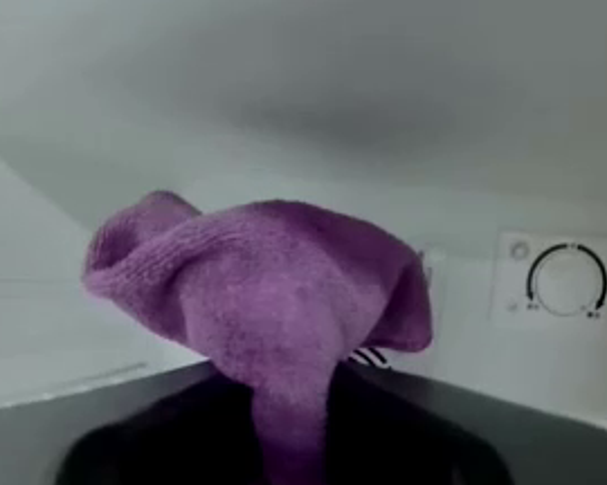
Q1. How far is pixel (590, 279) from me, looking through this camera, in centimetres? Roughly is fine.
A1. 13 cm

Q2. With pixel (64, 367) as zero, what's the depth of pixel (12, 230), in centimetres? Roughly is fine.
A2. -4 cm

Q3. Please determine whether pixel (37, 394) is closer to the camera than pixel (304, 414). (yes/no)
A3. no

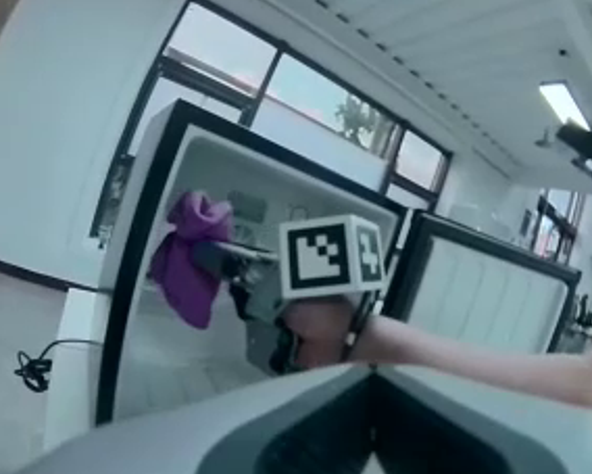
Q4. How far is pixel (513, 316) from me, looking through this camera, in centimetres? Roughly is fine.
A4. 48 cm

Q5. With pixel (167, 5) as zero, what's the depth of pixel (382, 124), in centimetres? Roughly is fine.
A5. 114 cm

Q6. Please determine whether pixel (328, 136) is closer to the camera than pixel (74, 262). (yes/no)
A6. no

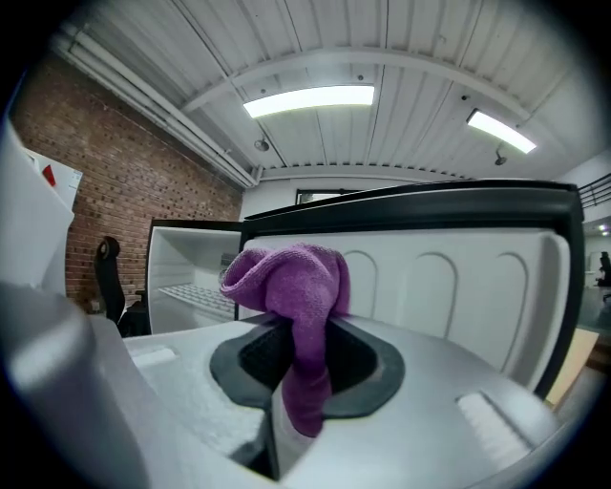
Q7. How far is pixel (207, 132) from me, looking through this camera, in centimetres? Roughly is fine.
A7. 142 cm

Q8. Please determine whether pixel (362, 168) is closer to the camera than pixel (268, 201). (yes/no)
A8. yes

